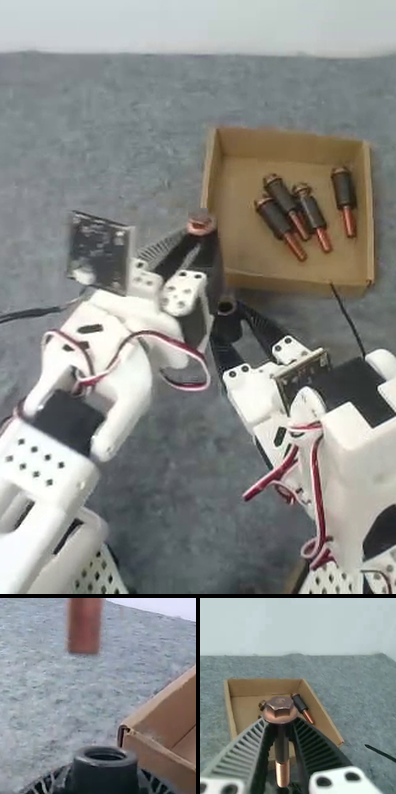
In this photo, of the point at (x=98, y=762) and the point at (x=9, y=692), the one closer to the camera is the point at (x=98, y=762).
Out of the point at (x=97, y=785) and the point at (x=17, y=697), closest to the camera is the point at (x=97, y=785).
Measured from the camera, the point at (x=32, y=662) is thirty-five centimetres away.
